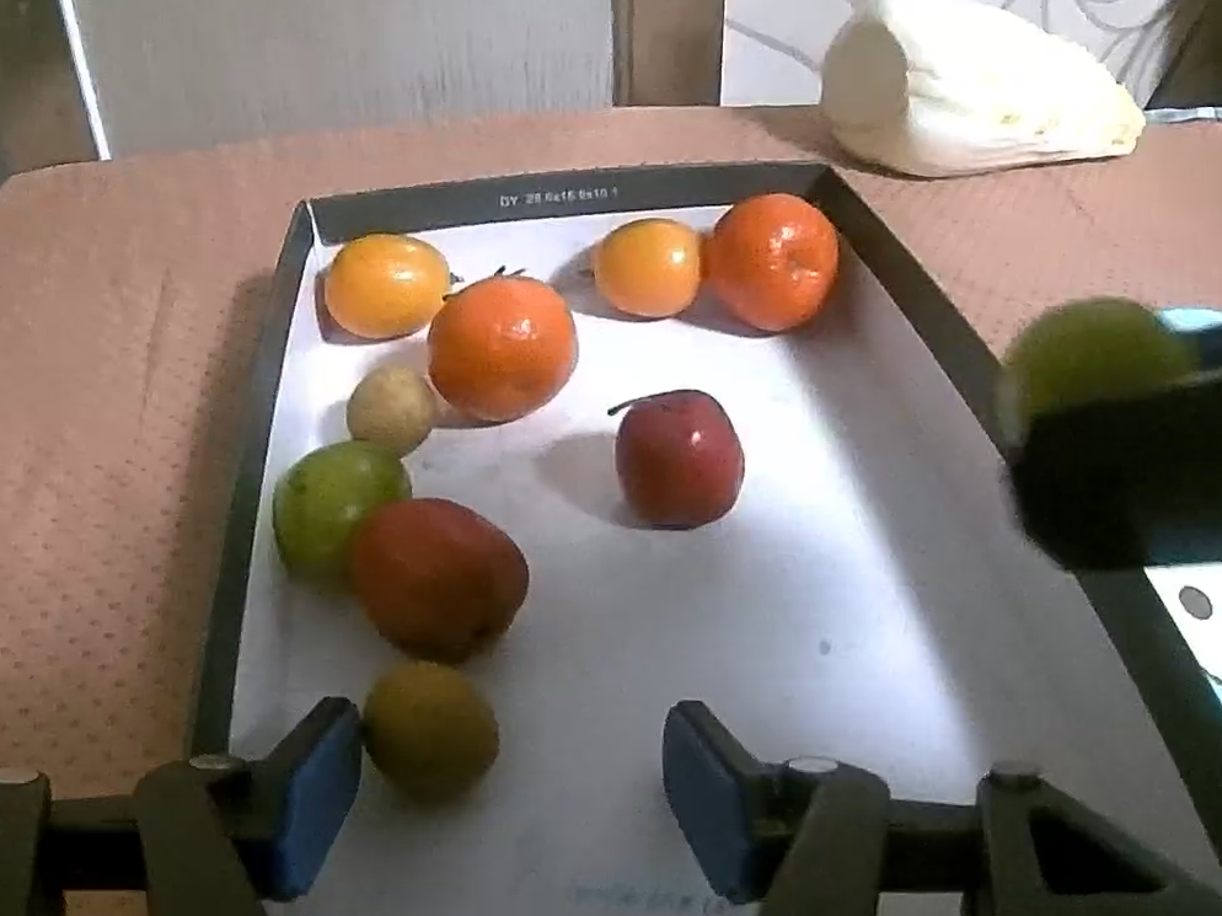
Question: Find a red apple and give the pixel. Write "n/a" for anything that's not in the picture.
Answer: <678, 459>

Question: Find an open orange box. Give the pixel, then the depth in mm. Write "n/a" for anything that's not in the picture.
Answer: n/a

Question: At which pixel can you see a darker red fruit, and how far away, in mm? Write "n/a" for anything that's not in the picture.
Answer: <438, 576>, 175 mm

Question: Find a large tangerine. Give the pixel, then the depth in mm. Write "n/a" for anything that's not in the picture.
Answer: <503, 348>, 226 mm

